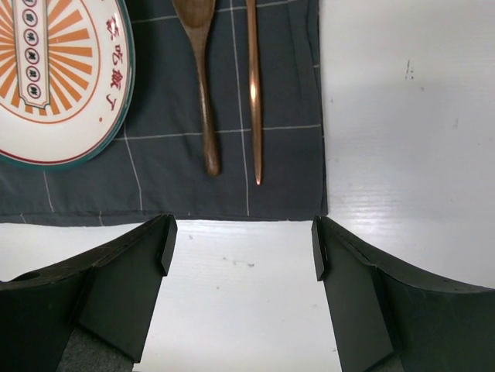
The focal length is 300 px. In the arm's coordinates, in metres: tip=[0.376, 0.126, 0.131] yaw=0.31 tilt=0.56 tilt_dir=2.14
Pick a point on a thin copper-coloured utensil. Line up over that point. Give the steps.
Thin copper-coloured utensil: at (255, 85)
Where the gripper would land: (269, 164)
Error right in the picture ≈ -0.011 m
Error up in the picture ≈ 0.061 m
Picture right, in the arm's axes = (cos(yaw), sin(yaw)) = (cos(0.31), sin(0.31)) = (0.952, 0.305)
Picture up, in the arm's axes = (-sin(yaw), cos(yaw)) = (-0.305, 0.952)
Move = error right * picture right + error up * picture up = -0.011 * (0.952, 0.305) + 0.061 * (-0.305, 0.952) = (-0.029, 0.055) m
Target = tip + move = (0.376, 0.126) + (-0.029, 0.055) = (0.347, 0.181) m
Distance to move = sqrt((-0.029)^2 + 0.055^2) = 0.062 m
Lined up to begin with (within 0.02 m)? 0.062 >= 0.02, so no
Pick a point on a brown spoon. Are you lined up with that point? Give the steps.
Brown spoon: at (195, 13)
Where the gripper would land: (269, 164)
Error right in the picture ≈ -0.054 m
Error up in the picture ≈ 0.111 m
Picture right, in the arm's axes = (cos(yaw), sin(yaw)) = (cos(0.31), sin(0.31)) = (0.952, 0.305)
Picture up, in the arm's axes = (-sin(yaw), cos(yaw)) = (-0.305, 0.952)
Move = error right * picture right + error up * picture up = -0.054 * (0.952, 0.305) + 0.111 * (-0.305, 0.952) = (-0.085, 0.089) m
Target = tip + move = (0.376, 0.126) + (-0.085, 0.089) = (0.291, 0.215) m
Distance to move = sqrt((-0.085)^2 + 0.089^2) = 0.123 m
Lined up (within 0.02 m)? 0.123 >= 0.02, so no
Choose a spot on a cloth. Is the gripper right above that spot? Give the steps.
Cloth: at (150, 173)
Where the gripper would land: (269, 164)
Error right in the picture ≈ -0.103 m
Error up in the picture ≈ -0.011 m
Picture right, in the arm's axes = (cos(yaw), sin(yaw)) = (cos(0.31), sin(0.31)) = (0.952, 0.305)
Picture up, in the arm's axes = (-sin(yaw), cos(yaw)) = (-0.305, 0.952)
Move = error right * picture right + error up * picture up = -0.103 * (0.952, 0.305) + (-0.011) * (-0.305, 0.952) = (-0.095, -0.042) m
Target = tip + move = (0.376, 0.126) + (-0.095, -0.042) = (0.281, 0.084) m
Distance to move = sqrt((-0.095)^2 + (-0.042)^2) = 0.104 m
Lined up (within 0.02 m)? 0.104 >= 0.02, so no
